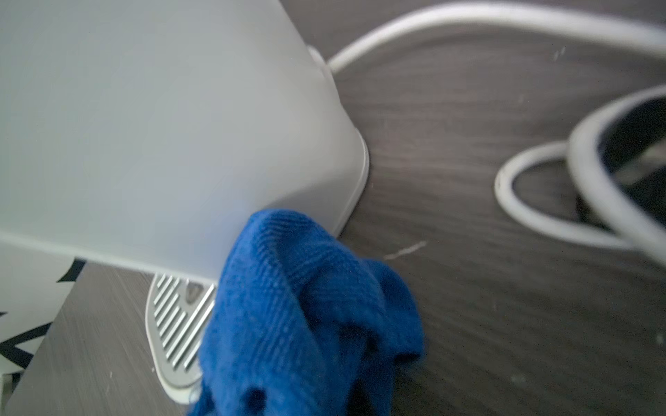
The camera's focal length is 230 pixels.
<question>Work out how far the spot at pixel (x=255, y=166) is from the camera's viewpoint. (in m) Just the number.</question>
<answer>0.077</answer>
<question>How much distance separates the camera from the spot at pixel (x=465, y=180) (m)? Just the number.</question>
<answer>0.118</answer>
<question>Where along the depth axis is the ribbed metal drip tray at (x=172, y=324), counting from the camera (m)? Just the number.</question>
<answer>0.163</answer>
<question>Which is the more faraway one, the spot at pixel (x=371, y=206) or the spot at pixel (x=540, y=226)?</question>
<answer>spot at pixel (x=371, y=206)</answer>
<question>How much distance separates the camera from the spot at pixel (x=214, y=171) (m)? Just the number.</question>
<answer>0.068</answer>
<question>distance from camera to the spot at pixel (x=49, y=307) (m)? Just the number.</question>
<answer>0.388</answer>
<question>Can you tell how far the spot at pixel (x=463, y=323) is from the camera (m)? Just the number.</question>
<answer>0.100</answer>
